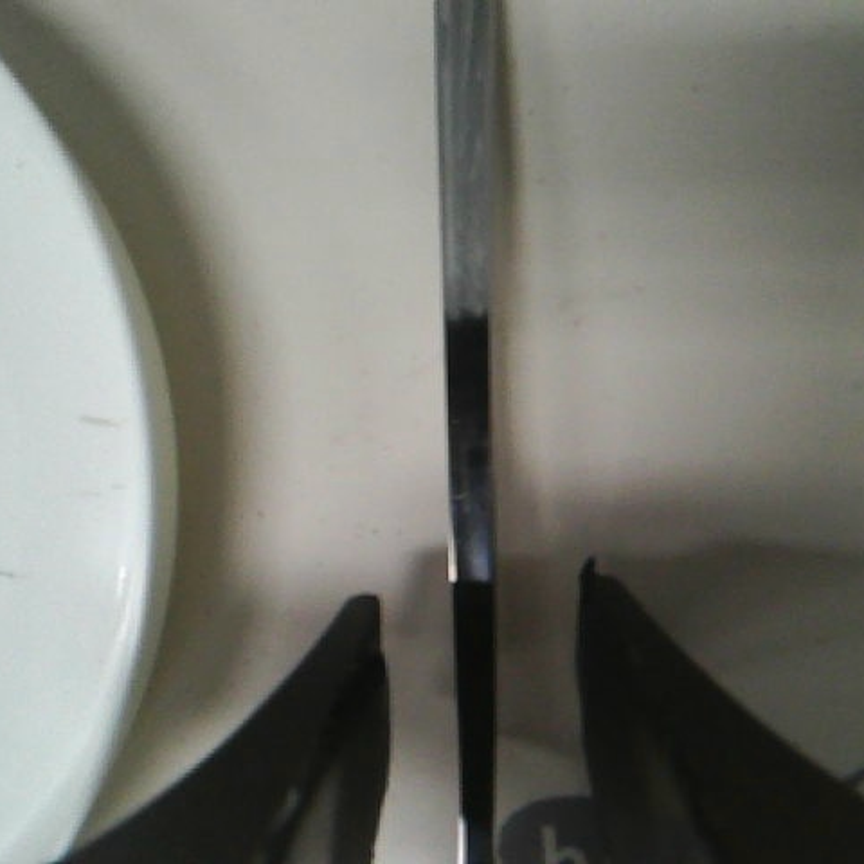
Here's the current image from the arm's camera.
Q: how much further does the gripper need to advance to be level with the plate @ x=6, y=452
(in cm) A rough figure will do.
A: about 4 centimeters
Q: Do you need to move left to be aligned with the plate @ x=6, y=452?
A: yes
